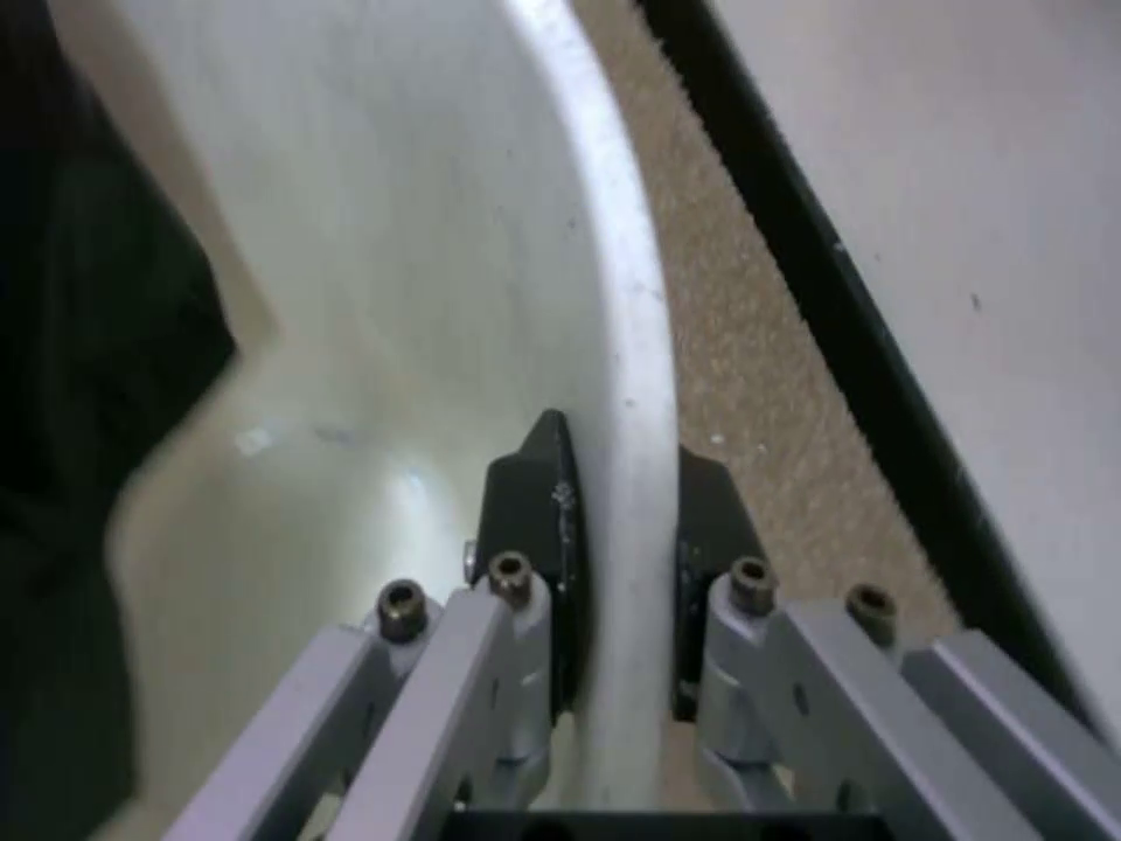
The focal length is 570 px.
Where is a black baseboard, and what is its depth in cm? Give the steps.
Pixel: (944, 509)
Opposite edges: (835, 378), (895, 346)
Apparent span = √((895 − 835)² + (378 − 346)²) = 68 px
Actual span ≈ 4.8 cm
Distance = focal length × actual span / apparent span = 570 × 4.8 / 68 = 40.2 cm
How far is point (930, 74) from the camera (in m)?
0.317
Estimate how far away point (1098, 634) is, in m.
0.335
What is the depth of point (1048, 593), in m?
0.352
